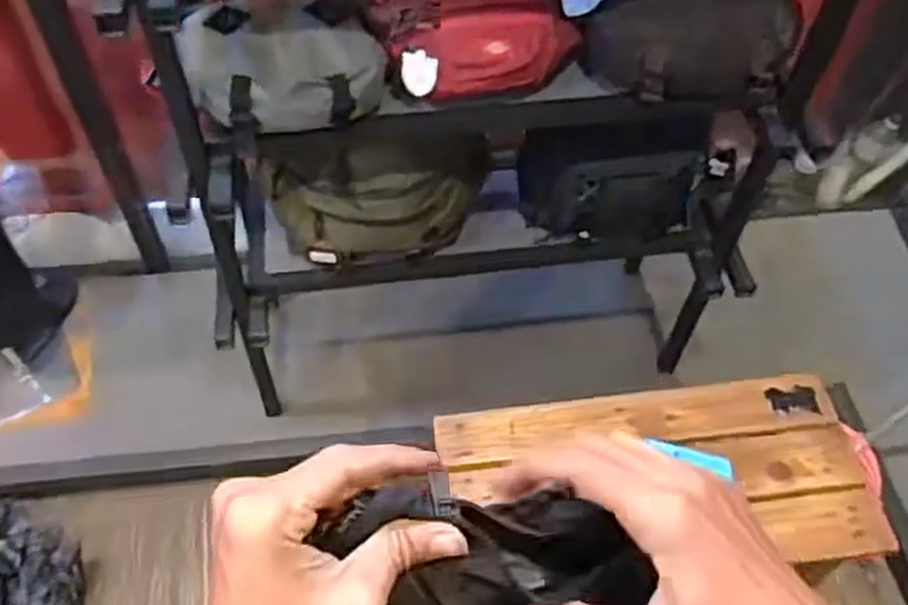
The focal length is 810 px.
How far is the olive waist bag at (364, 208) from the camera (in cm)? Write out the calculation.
Endpoints: (266, 187), (492, 163)
Physical size ≈ 35.6 cm
Apparent size = √((492 − 266)² + (187 − 163)²) = 227 px
Depth = focal length × physical size / apparent size = 810 × 35.6 / 227 = 127.0 cm
